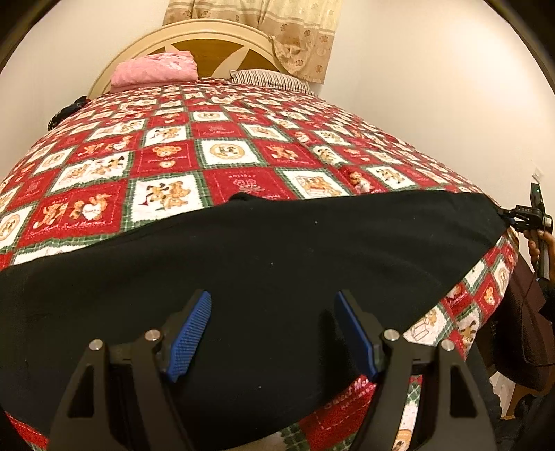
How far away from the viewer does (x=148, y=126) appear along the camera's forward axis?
32.9 cm

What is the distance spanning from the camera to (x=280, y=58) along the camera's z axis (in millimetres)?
1297

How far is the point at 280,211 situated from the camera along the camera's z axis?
17.7cm

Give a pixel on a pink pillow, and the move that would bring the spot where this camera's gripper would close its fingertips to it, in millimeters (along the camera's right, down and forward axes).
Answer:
[156, 70], offset (-672, -1007, 690)

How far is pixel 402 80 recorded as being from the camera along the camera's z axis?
123.5 centimetres

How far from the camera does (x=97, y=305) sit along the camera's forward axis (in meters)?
0.096

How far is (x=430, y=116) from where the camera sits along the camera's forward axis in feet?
3.703

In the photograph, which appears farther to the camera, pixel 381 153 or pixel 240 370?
pixel 381 153

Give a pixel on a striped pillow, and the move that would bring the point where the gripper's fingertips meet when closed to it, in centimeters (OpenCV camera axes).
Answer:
[270, 79], offset (0.0, -114.8, 108.0)

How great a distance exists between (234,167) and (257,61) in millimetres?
1682

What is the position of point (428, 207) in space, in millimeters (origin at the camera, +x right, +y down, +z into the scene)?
(223, -41, 238)

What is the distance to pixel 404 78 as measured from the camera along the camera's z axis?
1.208 meters

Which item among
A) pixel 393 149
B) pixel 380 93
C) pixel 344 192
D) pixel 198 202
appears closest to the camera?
pixel 198 202

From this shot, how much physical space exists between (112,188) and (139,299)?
162 mm

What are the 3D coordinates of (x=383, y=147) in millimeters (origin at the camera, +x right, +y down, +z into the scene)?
(345, -273, 545)

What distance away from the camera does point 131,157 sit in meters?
0.242

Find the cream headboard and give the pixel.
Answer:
(204, 37)

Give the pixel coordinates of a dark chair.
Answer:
(520, 329)

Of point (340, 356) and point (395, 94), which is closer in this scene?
point (340, 356)

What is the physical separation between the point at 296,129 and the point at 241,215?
0.374 meters

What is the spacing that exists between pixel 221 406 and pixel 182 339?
4.3 cm
